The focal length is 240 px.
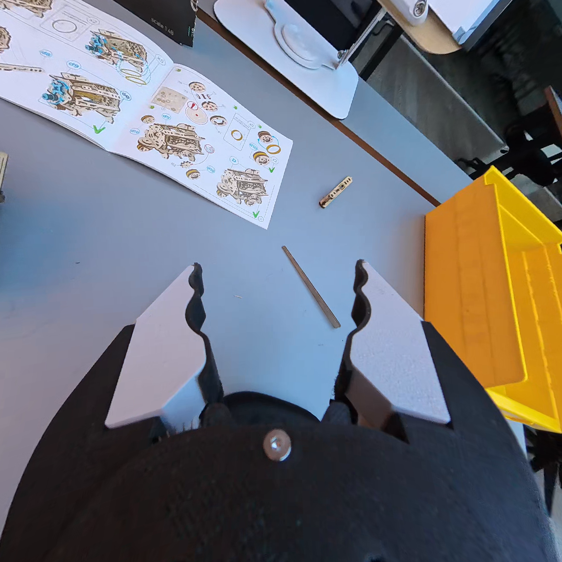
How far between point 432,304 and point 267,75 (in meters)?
0.383

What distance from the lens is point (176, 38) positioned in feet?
0.858

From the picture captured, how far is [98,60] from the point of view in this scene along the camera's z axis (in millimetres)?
211

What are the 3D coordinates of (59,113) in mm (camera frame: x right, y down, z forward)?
(-174, -132, 185)

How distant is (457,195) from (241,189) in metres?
0.325

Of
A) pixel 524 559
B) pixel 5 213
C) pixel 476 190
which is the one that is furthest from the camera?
pixel 476 190

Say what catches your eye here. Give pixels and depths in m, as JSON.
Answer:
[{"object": "thin metal rod", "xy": [310, 286], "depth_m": 0.252}]

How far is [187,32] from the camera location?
0.839 feet

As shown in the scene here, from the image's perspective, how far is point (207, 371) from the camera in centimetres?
7.1

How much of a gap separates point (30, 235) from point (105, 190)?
58 millimetres

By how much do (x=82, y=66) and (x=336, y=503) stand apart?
1.086 feet

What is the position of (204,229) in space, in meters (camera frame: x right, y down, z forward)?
(-0.071, -0.048, 0.220)

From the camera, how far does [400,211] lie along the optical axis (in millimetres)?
375

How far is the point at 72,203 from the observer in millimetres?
178

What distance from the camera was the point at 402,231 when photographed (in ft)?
1.188

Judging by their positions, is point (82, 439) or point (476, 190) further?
point (476, 190)

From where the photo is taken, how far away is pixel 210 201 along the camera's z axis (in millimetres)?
230

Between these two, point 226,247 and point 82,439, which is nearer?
point 82,439
